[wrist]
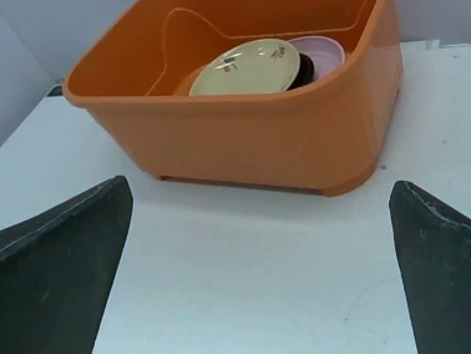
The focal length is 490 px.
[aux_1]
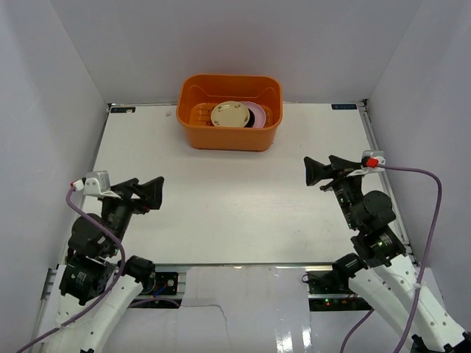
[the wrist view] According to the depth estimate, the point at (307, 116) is 43.5 centimetres from the camera.
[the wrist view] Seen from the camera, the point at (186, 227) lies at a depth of 59.7 centimetres.
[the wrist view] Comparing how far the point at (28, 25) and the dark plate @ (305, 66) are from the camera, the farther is the point at (28, 25).
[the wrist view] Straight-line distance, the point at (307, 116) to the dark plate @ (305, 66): 15.2 centimetres.
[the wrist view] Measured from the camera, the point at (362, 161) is 50.2 centimetres away.
